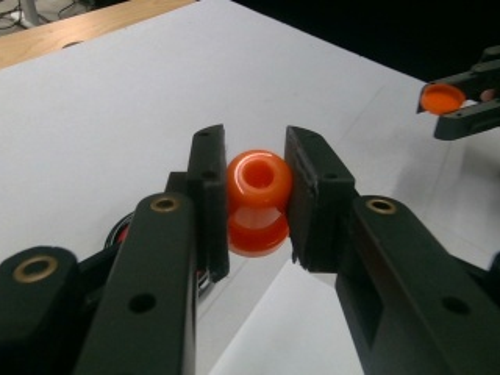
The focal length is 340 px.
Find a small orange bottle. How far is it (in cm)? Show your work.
Location: (257, 171)
Endpoints: (259, 150), (259, 255)
Span in pixels = 255 − 150 = 105 px
Physical span ≈ 3.2 cm
Depth = focal length × physical span / span in pixels = 340 × 3.2 / 105 = 10.4 cm
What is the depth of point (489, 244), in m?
0.266
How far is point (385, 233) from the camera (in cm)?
6.6
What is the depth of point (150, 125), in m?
0.299
